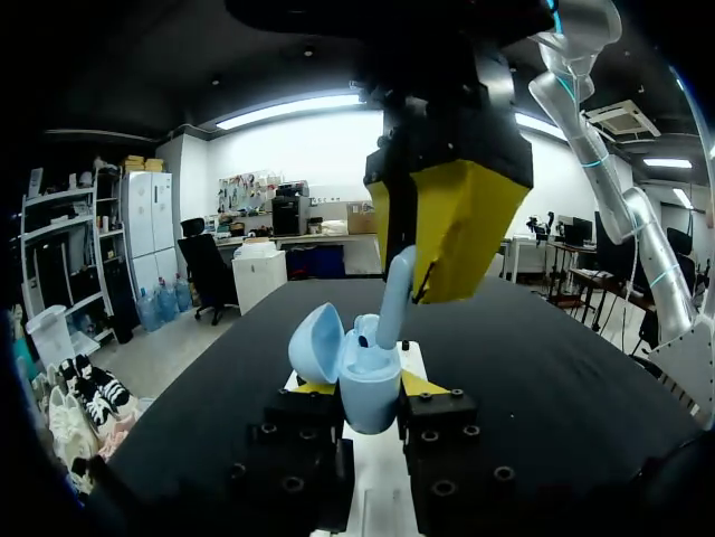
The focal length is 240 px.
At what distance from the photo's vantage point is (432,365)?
0.28 m

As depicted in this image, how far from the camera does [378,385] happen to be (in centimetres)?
7.2

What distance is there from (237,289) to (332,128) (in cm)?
238.1

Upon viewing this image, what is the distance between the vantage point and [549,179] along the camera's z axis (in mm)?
2579

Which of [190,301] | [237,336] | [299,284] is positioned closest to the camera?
[237,336]

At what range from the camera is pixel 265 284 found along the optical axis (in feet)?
6.75

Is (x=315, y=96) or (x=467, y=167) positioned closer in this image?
(x=467, y=167)

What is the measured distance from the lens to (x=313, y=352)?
7.4 centimetres

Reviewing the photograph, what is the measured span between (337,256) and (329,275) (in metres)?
0.26

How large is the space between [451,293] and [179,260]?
3683 millimetres

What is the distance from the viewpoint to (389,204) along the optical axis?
3.03 inches

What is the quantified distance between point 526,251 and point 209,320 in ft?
13.68

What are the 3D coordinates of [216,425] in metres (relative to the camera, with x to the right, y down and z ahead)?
(-0.162, 0.147, 0.167)

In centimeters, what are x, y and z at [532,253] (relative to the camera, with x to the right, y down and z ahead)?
(232.8, -41.9, 288.6)

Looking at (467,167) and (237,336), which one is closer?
(467,167)

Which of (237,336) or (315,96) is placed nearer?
(237,336)

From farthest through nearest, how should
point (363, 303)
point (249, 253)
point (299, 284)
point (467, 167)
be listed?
1. point (249, 253)
2. point (299, 284)
3. point (363, 303)
4. point (467, 167)

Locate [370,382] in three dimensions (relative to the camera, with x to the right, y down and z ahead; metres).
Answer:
(-0.001, 0.032, 0.071)

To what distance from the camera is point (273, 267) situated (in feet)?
6.63

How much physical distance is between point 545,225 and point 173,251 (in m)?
4.95

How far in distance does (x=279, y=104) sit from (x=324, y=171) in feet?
3.71

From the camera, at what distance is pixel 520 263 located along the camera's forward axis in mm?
2958

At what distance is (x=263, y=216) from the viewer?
2.96 m
